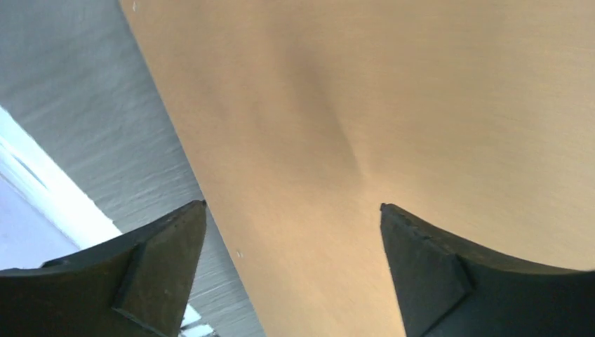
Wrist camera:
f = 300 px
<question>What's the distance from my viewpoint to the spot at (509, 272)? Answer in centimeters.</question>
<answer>Approximately 6.3 centimeters.</answer>
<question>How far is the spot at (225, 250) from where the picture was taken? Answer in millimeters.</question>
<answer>Estimated at 305 millimeters.</answer>
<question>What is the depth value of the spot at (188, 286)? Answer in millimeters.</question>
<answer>132 millimeters, roughly.</answer>
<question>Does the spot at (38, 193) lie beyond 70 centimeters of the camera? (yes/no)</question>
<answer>no</answer>
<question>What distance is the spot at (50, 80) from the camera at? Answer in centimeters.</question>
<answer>I'd say 21.3 centimeters.</answer>
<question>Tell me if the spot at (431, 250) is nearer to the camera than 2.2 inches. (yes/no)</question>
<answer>no</answer>
